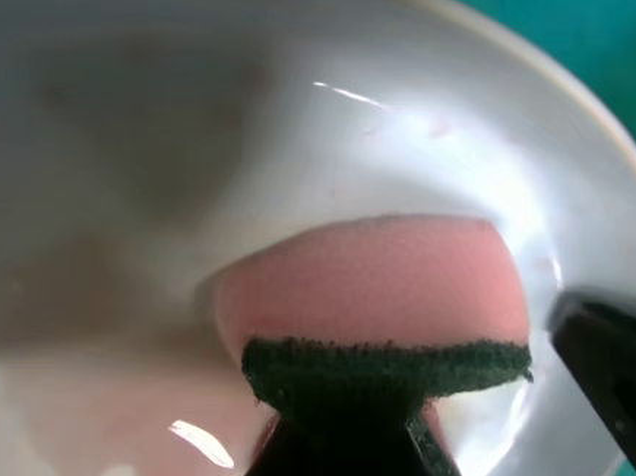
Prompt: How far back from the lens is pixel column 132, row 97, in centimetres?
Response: 6.2 centimetres

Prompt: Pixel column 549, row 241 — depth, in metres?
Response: 0.091 metres

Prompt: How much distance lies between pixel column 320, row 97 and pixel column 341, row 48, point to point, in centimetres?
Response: 0.7 centimetres

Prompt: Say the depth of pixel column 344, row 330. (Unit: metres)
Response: 0.071 metres

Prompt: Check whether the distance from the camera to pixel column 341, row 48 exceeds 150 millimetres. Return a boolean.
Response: false

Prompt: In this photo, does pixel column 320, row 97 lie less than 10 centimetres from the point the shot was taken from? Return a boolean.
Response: true

